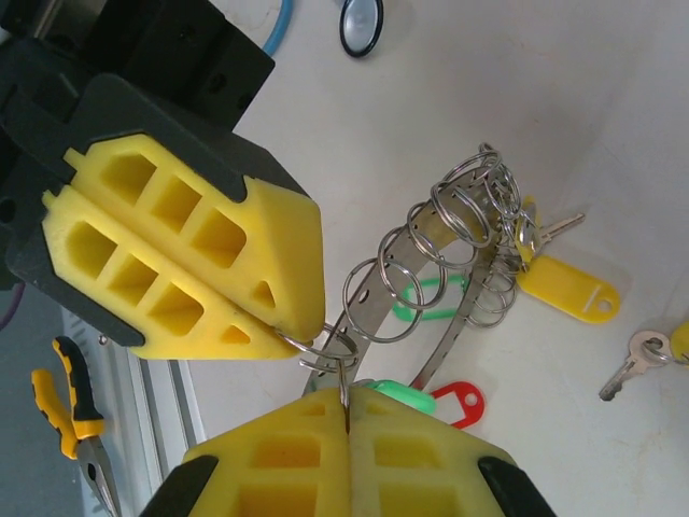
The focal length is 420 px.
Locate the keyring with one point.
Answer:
[453,337]

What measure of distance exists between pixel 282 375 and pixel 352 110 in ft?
0.609

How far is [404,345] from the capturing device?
24.1 cm

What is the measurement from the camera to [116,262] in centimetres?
9.6

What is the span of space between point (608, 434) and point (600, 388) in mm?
20

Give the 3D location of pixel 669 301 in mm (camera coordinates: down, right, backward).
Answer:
(19, 150, -192)

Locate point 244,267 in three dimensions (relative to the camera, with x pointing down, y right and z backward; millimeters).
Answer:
(2, -21, -92)

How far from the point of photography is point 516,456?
204mm

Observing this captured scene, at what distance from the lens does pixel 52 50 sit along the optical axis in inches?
3.96

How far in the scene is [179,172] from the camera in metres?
0.090

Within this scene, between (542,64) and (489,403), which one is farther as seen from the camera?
(542,64)

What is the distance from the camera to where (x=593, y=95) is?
0.744 ft

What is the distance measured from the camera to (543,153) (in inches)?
9.12

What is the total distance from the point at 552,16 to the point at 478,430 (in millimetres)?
239

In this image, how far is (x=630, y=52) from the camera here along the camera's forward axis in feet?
0.734

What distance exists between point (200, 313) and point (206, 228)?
23 mm

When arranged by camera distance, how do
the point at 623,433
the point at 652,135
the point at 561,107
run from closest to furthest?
the point at 623,433 < the point at 652,135 < the point at 561,107

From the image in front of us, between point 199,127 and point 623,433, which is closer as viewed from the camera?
point 199,127
